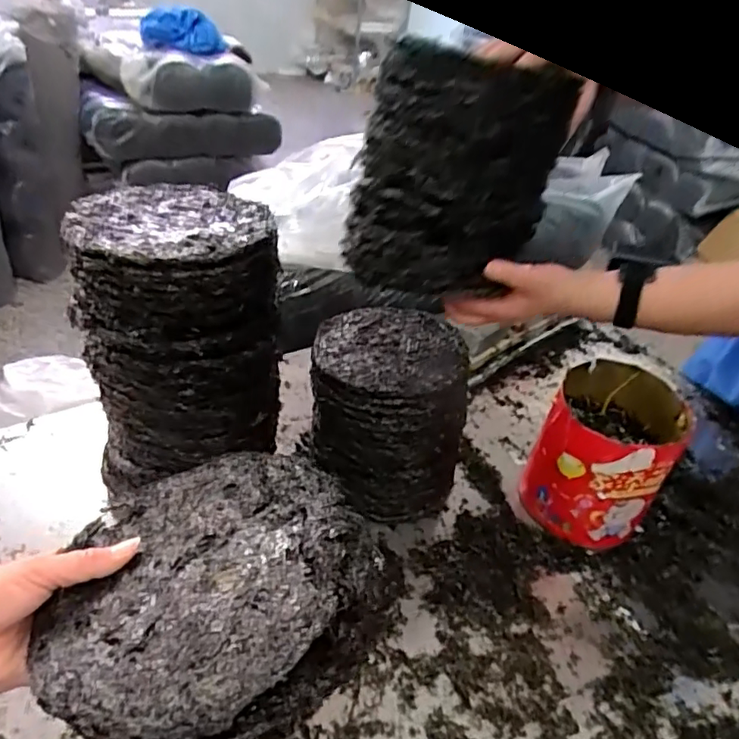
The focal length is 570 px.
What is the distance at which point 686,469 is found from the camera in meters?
0.889

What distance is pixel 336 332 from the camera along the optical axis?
30.45 inches

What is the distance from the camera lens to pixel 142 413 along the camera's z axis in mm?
607

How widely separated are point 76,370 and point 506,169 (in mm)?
1246

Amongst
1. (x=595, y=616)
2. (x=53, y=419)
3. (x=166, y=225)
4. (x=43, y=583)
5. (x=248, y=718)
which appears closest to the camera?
(x=248, y=718)

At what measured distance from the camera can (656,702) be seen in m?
0.599

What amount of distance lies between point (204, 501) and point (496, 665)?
1.323ft

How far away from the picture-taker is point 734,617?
27.18 inches

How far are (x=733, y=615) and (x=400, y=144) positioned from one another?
0.675 metres

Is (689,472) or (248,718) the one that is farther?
(689,472)

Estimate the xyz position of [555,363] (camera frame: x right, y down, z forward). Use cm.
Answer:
(35.6, -1.2, 109.0)

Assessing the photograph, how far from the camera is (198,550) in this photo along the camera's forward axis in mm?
356

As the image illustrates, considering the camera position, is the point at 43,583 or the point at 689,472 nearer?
the point at 43,583

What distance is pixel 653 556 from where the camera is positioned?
74.6 centimetres

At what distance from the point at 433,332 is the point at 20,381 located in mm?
1126

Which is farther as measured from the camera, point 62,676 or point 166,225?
point 166,225

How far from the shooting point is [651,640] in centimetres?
65.0

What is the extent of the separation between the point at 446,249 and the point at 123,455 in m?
0.451

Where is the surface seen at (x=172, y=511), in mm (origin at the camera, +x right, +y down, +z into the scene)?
(-137, 99, 396)

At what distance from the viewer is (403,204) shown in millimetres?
549

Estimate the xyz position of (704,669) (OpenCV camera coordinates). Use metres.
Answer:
(0.370, 0.332, 0.629)

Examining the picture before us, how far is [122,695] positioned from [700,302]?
1.969ft

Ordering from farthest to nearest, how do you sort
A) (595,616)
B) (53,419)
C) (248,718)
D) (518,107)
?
1. (53,419)
2. (595,616)
3. (518,107)
4. (248,718)
